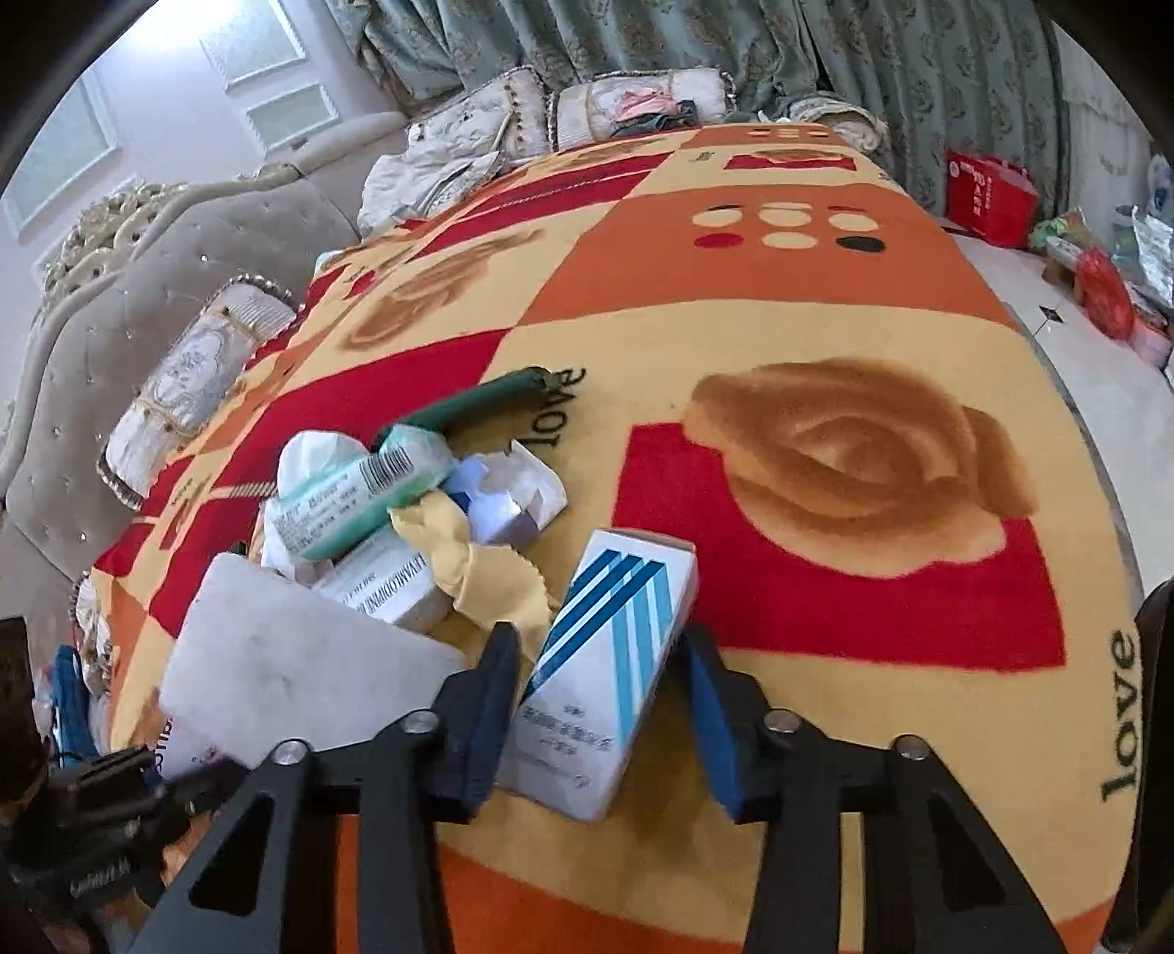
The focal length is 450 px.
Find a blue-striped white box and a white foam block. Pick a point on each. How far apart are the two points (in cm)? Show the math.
Blue-striped white box: pixel (610, 661), depth ≈ 10.2 cm
White foam block: pixel (294, 661), depth ≈ 10.2 cm
Difference in the image plane ≈ 8.7 cm
Depth difference = 10.2 - 10.2 = 0.0 cm
Total distance = sqrt(difference in the image plane^2 + depth difference^2) = sqrt(8.7^2 + 0.0^2) = 8.7 cm
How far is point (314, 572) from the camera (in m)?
0.169
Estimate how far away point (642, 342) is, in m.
0.215
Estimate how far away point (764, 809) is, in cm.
6.2
